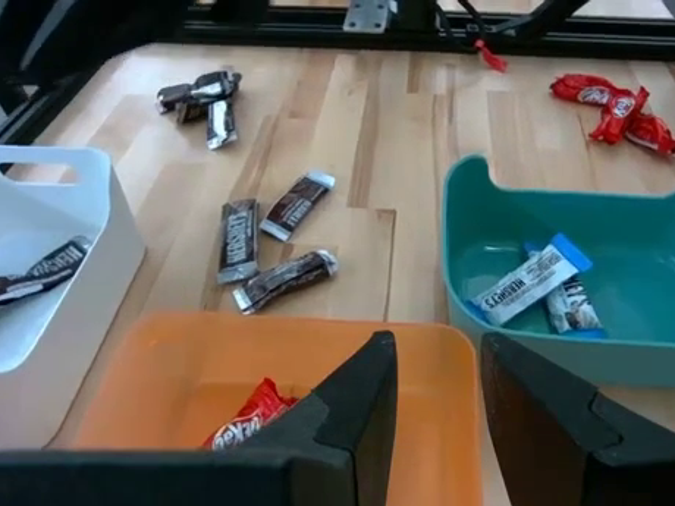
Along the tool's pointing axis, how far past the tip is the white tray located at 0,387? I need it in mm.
Around 100 mm
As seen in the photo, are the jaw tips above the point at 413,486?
Yes
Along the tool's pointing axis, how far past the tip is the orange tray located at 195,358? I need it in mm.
Around 153 mm
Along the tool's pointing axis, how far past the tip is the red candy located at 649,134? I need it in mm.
Around 373 mm
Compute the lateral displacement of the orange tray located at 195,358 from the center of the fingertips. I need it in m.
Left by 0.133 m
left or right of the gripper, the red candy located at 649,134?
Right
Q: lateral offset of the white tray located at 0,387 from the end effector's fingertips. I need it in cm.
Left by 20.6 cm
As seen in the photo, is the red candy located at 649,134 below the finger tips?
No
